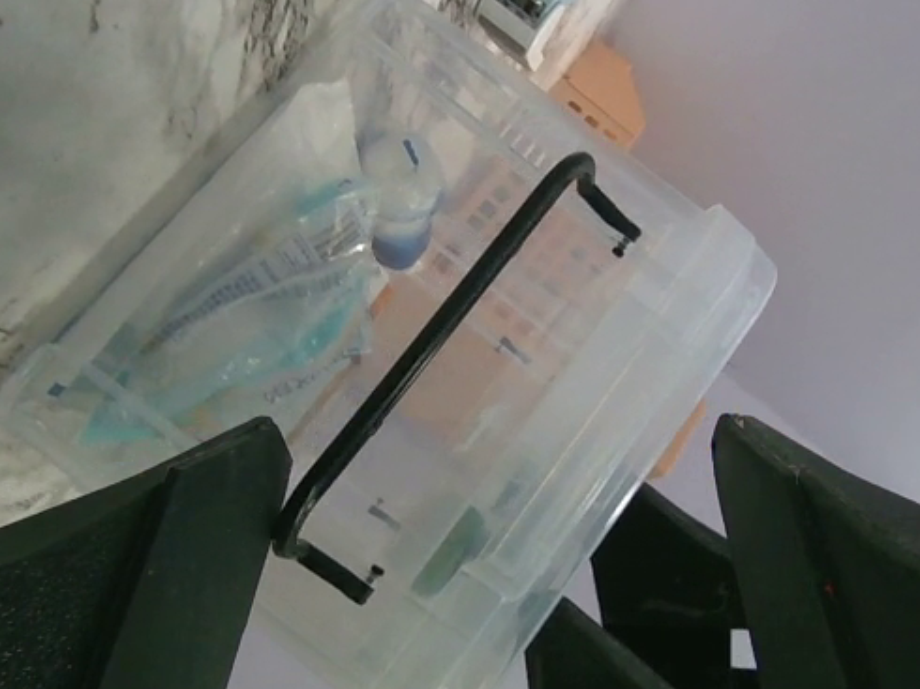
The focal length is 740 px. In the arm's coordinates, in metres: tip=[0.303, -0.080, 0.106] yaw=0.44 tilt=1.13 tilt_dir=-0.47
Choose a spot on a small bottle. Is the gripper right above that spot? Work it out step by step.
Small bottle: pixel (402, 250)
Where the gripper would land: (114, 139)
Offset right in the image: about 0.003 m
Offset up in the image: about -0.164 m
Image right, in the arm's axes = (cos(yaw), sin(yaw)) = (cos(0.44), sin(0.44)) = (0.905, 0.426)
Image up, in the arm's axes = (-sin(yaw), cos(yaw)) = (-0.426, 0.905)
Move = offset right * image right + offset up * image up = 0.003 * (0.905, 0.426) + (-0.164) * (-0.426, 0.905) = (0.073, -0.147) m
Goal = tip + move = (0.303, -0.080) + (0.073, -0.147) = (0.376, -0.227) m
Distance to move = sqrt(0.073^2 + (-0.147)^2) = 0.164 m
Lined up (within 0.02 m)? 0.164 >= 0.02, so no
